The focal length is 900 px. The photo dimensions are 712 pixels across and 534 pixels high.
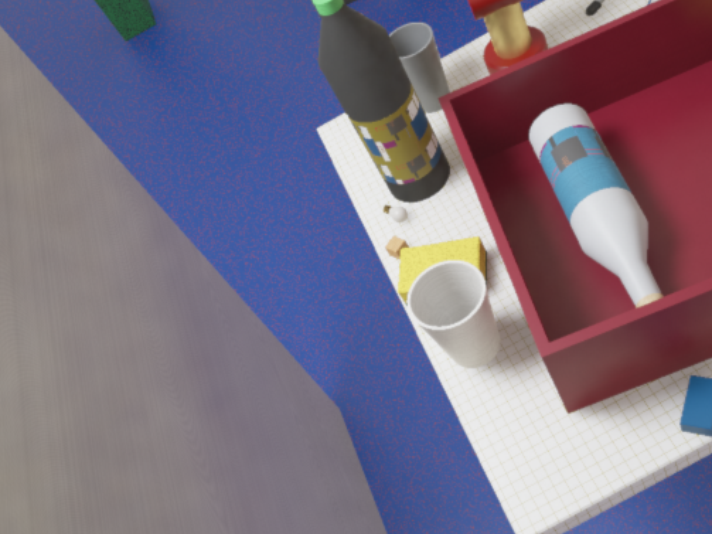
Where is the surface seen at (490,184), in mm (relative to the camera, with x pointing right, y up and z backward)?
(173, 105, -1142)

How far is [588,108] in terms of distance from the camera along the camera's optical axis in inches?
44.87

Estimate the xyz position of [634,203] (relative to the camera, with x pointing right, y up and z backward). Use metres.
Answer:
(0.305, 0.070, -0.968)

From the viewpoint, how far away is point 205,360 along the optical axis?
1.180m

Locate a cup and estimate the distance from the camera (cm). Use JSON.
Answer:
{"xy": [452, 303], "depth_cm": 100.6}

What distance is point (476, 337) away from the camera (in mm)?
945

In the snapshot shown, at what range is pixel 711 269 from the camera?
950mm

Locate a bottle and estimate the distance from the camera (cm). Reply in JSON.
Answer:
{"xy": [380, 99], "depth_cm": 104.0}

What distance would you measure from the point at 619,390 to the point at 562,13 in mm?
619

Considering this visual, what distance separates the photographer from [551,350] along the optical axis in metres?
0.836

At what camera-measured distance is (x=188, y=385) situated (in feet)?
3.498

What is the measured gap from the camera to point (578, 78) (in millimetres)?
1100

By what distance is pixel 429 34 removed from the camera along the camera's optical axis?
47.44 inches
